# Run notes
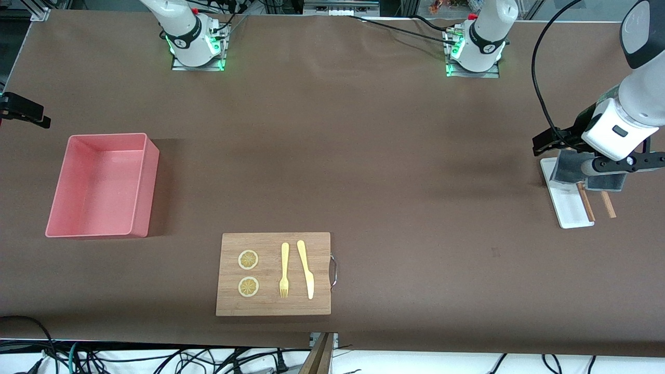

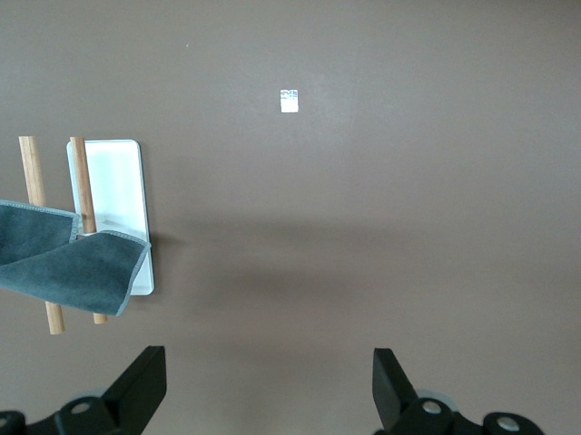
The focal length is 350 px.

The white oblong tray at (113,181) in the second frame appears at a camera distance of 52.4 centimeters.
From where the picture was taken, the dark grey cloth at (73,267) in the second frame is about 40.5 centimeters away.
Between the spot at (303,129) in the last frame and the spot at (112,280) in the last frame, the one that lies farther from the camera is the spot at (303,129) in the last frame.
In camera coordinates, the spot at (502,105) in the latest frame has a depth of 49.0 centimeters.
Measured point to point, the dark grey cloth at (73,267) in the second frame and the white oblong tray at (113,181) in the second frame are 16.5 centimeters apart.
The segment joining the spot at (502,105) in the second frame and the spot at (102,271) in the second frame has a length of 57.6 centimeters.
